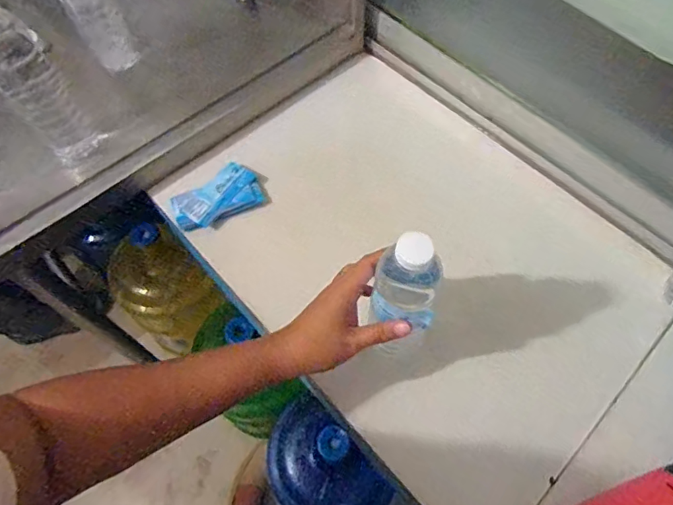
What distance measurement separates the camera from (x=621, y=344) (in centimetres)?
55.8

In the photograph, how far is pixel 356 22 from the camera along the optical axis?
0.741 m

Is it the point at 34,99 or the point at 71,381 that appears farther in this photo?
the point at 34,99

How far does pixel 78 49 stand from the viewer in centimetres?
68.2

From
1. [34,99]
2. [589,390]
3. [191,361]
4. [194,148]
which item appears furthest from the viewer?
[194,148]

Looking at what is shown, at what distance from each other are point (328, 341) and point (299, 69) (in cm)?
45.8

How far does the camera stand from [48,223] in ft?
1.954

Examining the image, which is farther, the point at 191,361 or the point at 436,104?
the point at 436,104

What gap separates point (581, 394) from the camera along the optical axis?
532 millimetres

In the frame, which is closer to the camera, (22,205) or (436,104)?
(22,205)

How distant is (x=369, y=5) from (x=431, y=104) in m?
0.181

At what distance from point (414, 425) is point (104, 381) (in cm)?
30.8

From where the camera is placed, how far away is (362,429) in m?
0.526

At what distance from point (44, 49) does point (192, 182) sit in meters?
0.351

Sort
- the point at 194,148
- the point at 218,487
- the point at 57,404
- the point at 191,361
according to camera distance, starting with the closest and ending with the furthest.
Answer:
the point at 57,404
the point at 191,361
the point at 194,148
the point at 218,487

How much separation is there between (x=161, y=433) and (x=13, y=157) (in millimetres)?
434

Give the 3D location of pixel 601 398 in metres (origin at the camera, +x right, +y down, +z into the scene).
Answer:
(0.286, 0.156, 0.528)

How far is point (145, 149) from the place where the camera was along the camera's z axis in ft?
2.120

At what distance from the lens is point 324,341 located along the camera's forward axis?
0.446 meters

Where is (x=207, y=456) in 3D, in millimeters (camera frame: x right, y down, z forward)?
(-307, 485, 1230)

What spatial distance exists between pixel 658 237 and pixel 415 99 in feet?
1.244

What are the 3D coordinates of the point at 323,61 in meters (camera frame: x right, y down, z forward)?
(-0.020, -0.297, 0.740)

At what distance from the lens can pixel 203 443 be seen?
1228 millimetres
